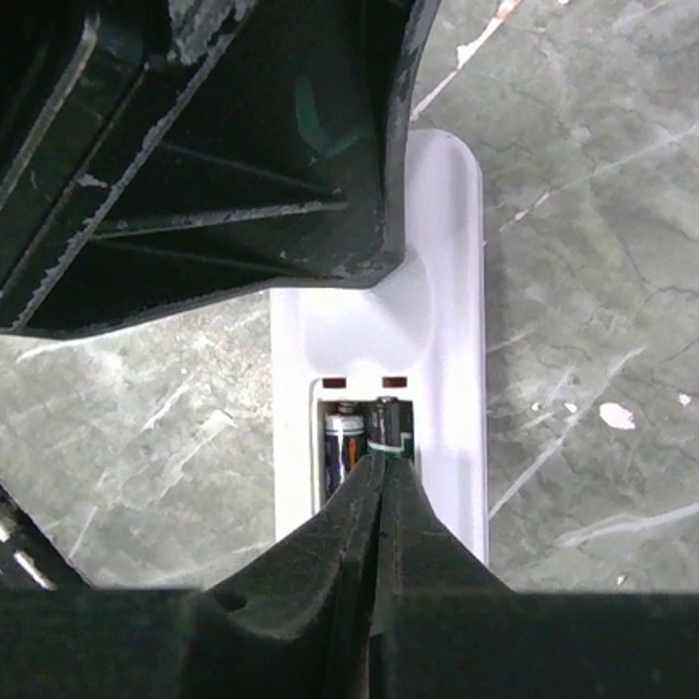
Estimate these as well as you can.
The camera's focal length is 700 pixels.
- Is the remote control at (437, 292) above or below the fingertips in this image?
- The remote control at (437, 292) appears above the fingertips in the image.
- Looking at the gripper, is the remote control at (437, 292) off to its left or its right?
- Right!
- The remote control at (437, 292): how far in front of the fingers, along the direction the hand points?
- 30 mm or so.
